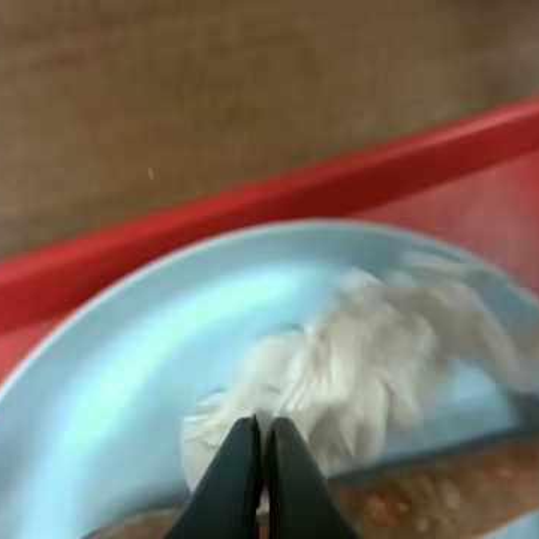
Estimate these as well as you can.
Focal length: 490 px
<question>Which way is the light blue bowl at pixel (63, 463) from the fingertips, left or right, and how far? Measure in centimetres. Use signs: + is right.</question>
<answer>-4.9</answer>
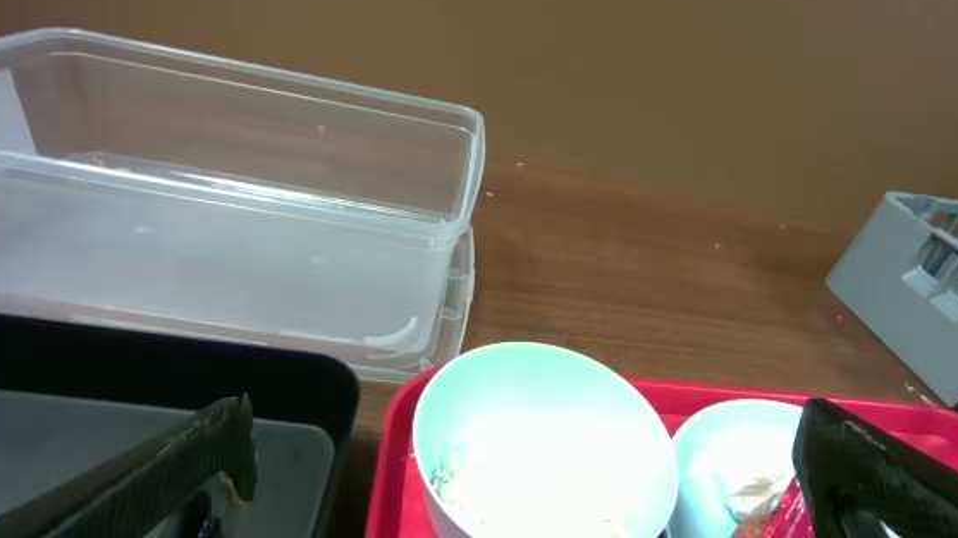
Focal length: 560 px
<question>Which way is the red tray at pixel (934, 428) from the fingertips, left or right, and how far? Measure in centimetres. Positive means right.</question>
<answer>+27.7</answer>
